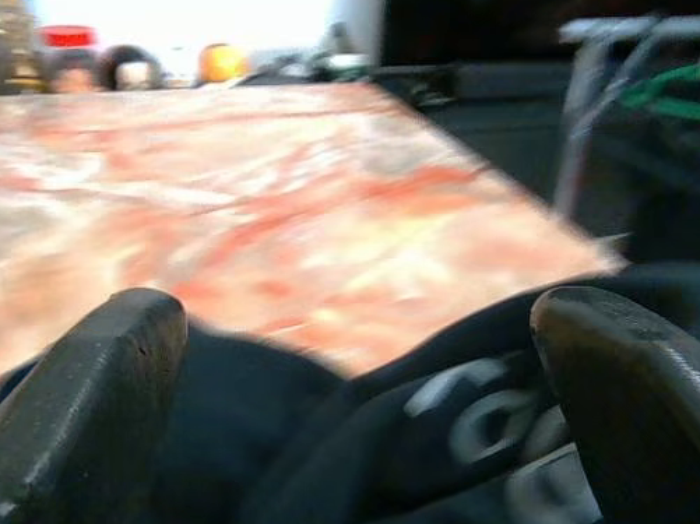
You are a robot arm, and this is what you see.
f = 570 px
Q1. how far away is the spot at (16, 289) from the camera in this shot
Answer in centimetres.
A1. 32.0 cm.

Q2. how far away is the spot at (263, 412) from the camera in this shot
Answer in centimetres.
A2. 18.0 cm.

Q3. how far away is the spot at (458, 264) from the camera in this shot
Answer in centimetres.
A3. 37.3 cm.

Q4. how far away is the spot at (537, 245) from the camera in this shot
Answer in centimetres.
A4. 40.7 cm.

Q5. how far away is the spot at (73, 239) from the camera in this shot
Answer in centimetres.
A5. 37.6 cm.

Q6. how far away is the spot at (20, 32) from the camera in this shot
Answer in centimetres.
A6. 105.7 cm.

